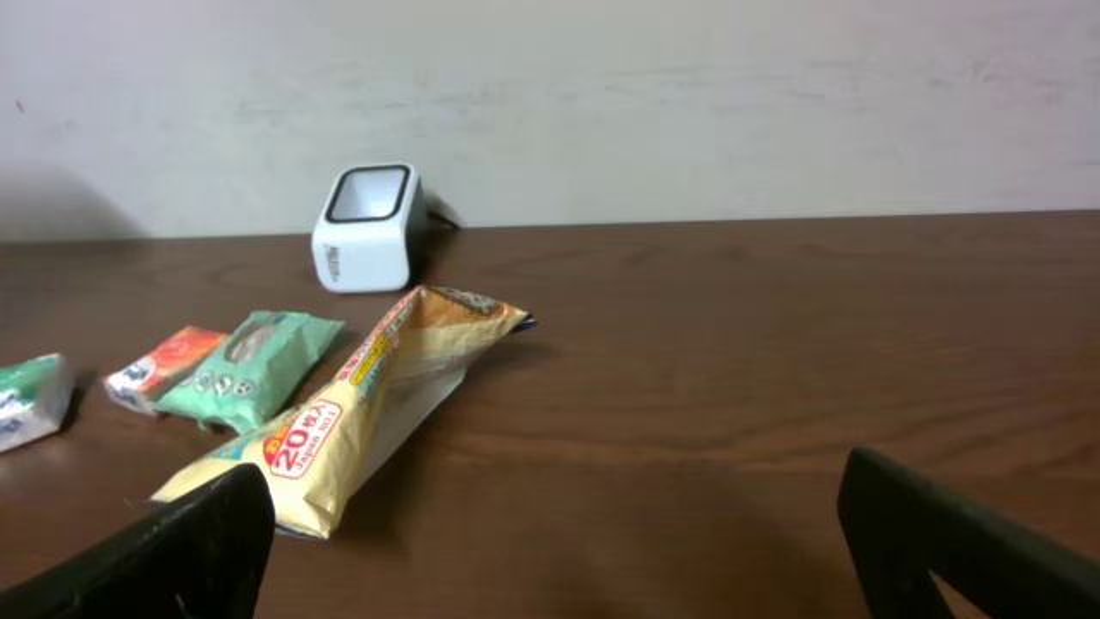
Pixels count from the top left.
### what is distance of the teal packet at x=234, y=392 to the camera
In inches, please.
14.0 in.

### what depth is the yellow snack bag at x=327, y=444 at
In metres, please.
0.248 m.

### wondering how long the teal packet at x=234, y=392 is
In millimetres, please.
102 mm.

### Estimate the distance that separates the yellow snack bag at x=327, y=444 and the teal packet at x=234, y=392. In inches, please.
5.8 in.

